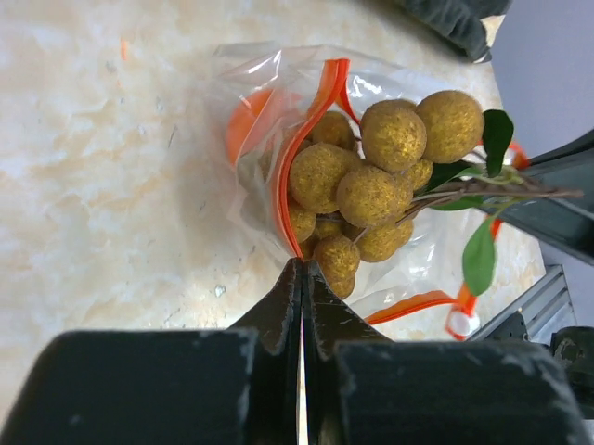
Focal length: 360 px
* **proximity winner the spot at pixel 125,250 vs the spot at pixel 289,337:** the spot at pixel 289,337
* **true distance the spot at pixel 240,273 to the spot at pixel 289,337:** 21.6 centimeters
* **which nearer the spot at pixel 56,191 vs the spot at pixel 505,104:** the spot at pixel 56,191
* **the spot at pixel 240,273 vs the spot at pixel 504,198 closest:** the spot at pixel 504,198
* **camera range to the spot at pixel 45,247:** 21.3 centimeters
